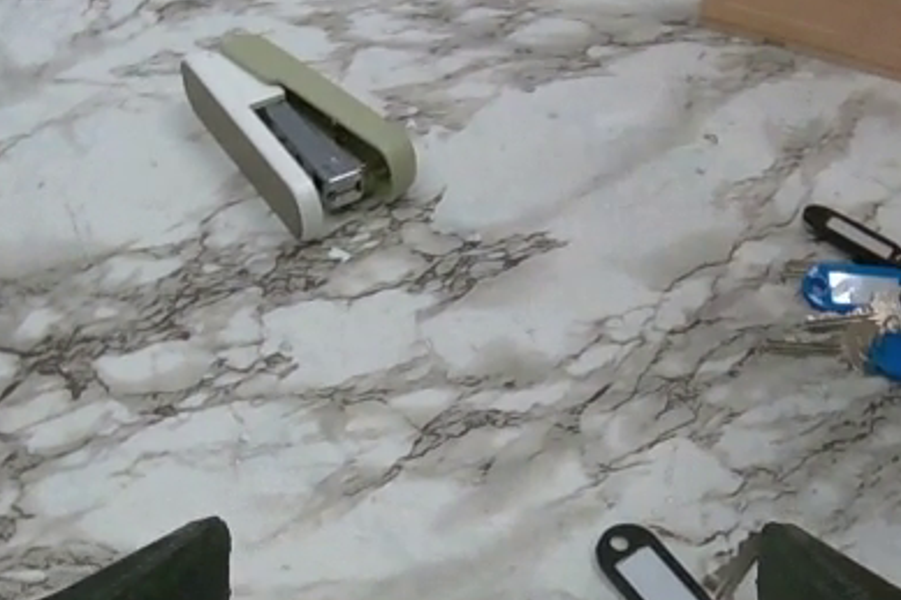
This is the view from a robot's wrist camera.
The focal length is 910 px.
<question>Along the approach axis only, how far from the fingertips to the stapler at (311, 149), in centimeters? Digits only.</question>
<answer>23.6</answer>
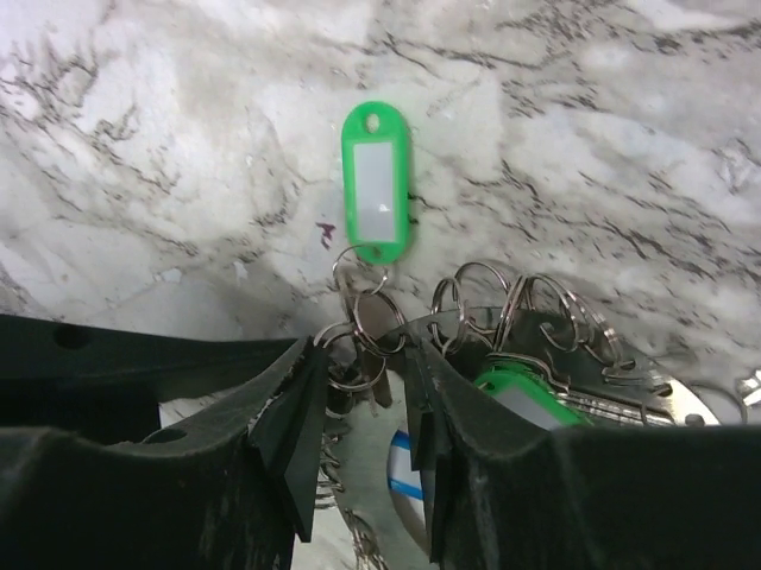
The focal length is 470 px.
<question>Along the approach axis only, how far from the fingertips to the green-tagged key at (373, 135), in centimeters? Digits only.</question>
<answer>4.1</answer>
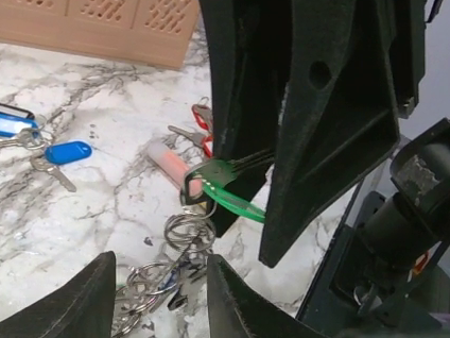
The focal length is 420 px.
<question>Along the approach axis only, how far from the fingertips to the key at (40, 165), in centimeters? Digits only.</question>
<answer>19.2</answer>
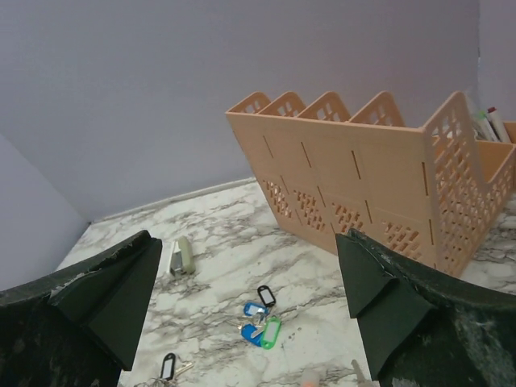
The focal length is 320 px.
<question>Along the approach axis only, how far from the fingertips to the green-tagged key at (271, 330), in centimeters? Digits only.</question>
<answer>7.4</answer>
